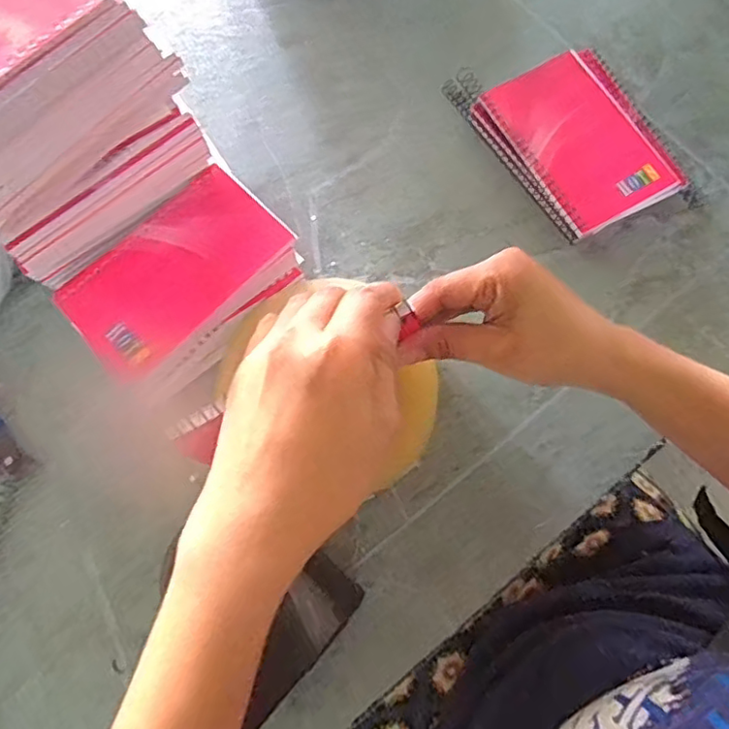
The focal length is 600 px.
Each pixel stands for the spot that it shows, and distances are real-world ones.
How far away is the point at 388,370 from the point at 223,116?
1.024 ft

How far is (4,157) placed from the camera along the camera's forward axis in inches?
11.90

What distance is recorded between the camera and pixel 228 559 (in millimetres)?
229

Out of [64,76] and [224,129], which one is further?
[224,129]

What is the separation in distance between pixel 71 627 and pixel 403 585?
7.90 inches

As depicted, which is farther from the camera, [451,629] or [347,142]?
[347,142]

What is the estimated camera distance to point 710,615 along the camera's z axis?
43.0 cm

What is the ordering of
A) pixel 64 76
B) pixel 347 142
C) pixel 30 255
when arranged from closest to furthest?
1. pixel 64 76
2. pixel 30 255
3. pixel 347 142

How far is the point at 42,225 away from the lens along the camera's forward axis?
35.1cm

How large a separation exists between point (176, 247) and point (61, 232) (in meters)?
0.066

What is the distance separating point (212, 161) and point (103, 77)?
0.091 meters

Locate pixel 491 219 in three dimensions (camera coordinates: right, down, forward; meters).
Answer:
(0.093, -0.107, 0.424)

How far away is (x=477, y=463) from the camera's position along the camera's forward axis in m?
0.400

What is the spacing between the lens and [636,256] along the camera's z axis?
408 mm

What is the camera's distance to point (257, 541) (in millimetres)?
228

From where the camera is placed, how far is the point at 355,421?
9.27 inches

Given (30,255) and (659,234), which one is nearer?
(30,255)

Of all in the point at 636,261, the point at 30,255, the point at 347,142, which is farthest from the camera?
the point at 347,142

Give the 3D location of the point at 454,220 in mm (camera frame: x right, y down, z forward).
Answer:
(66, -107, 428)

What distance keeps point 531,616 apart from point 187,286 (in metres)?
0.364

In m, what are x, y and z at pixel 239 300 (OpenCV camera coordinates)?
(-0.075, -0.042, 0.370)

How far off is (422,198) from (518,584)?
0.330m

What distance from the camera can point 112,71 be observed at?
30.4 centimetres
